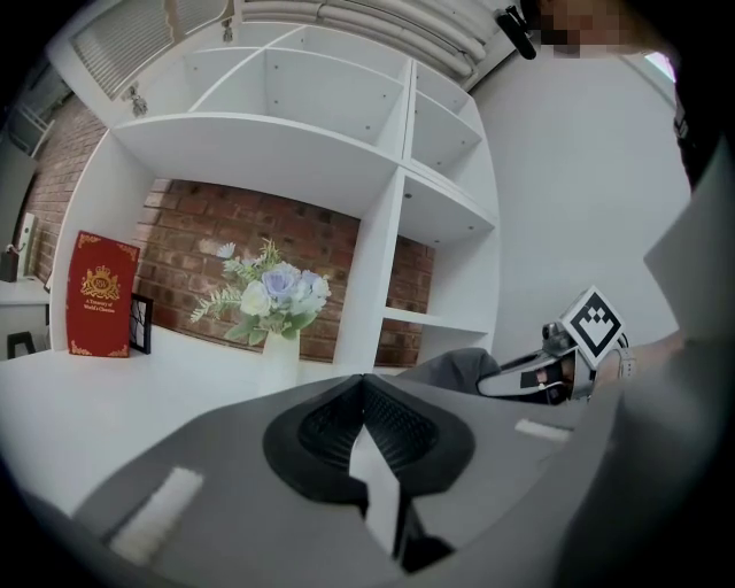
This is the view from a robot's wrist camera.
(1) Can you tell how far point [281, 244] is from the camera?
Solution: 48.1 cm from the camera.
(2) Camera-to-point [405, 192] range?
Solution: Estimated at 31.4 cm.
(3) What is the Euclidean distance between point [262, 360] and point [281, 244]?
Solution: The distance is about 34.0 cm.
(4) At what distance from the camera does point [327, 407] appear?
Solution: Depth: 7.1 cm.
